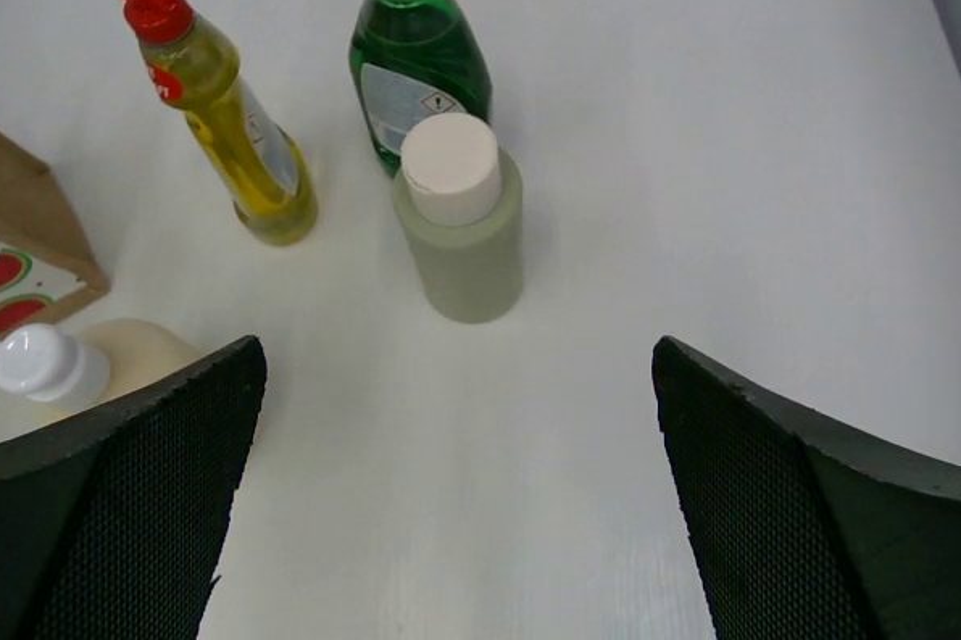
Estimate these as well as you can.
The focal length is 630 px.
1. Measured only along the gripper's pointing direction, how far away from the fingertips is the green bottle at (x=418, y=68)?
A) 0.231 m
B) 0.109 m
A)
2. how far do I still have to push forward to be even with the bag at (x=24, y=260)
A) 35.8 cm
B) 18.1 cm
B)
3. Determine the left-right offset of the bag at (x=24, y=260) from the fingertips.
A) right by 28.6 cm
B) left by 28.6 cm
B)
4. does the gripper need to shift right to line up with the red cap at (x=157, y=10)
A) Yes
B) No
B)
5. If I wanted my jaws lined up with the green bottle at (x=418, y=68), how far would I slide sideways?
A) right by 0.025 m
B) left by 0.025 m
B)
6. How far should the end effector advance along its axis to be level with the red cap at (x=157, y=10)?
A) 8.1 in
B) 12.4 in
A)
